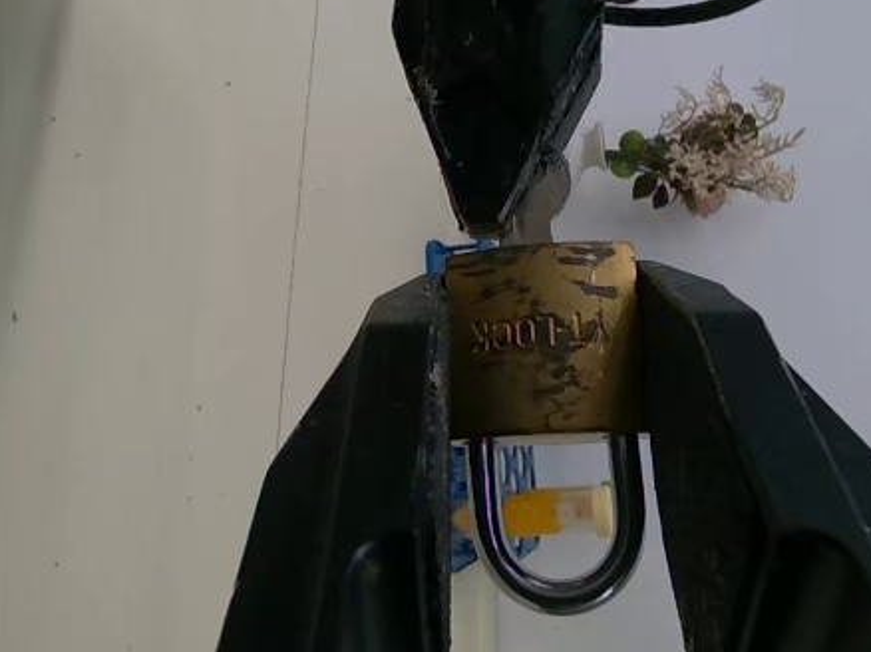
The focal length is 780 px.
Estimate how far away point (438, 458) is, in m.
0.070
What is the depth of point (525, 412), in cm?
9.1
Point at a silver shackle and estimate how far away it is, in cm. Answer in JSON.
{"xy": [565, 597], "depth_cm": 9.7}
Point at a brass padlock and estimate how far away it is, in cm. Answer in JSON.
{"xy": [539, 338], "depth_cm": 9.1}
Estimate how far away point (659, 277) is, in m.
0.092
